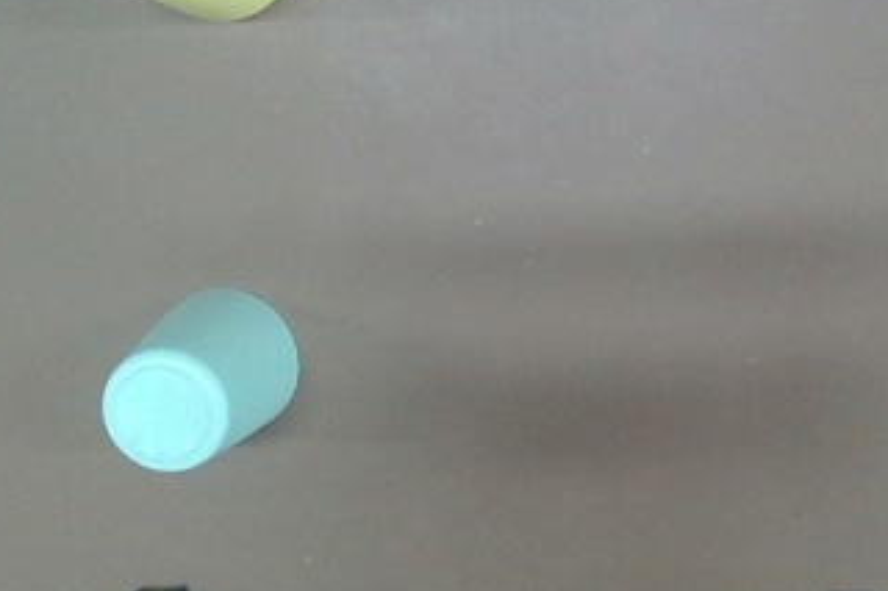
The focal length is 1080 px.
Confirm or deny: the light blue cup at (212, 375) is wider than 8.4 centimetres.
no
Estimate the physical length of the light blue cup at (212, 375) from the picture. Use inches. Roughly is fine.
4 inches
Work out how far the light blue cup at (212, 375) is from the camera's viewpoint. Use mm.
466 millimetres
